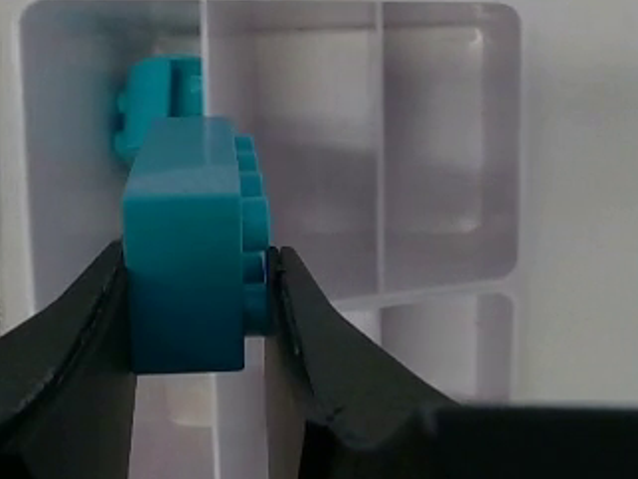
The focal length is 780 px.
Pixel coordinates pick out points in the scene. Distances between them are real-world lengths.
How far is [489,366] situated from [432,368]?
0.03 metres

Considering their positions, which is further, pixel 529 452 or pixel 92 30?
pixel 92 30

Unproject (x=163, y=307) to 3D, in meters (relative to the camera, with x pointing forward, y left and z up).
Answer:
(0.126, 0.025, -0.011)

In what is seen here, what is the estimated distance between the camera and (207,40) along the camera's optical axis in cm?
21.6

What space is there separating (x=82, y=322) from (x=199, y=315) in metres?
0.03

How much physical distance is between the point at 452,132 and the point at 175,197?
226 millimetres

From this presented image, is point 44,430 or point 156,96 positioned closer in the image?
point 44,430

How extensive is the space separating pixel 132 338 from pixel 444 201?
23.1 centimetres

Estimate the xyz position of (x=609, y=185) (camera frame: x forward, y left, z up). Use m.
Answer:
(0.336, -0.120, 0.023)

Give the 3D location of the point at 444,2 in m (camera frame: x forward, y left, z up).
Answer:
(0.256, -0.041, 0.078)

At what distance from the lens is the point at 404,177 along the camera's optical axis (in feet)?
1.10

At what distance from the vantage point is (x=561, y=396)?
14.12 inches

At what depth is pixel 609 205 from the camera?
0.34 m

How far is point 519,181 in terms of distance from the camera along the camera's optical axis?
0.30 metres

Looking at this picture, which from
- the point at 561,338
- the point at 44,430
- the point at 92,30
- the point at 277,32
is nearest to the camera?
the point at 44,430

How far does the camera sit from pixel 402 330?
1.152 feet

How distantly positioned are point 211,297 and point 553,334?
256 mm

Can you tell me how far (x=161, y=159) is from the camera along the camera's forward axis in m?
0.14

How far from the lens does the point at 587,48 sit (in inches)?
12.72

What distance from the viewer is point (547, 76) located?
32.7 centimetres

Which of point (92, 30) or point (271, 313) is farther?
point (92, 30)

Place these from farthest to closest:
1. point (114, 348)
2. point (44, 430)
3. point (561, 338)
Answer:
point (561, 338), point (114, 348), point (44, 430)

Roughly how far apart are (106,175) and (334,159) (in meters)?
0.11
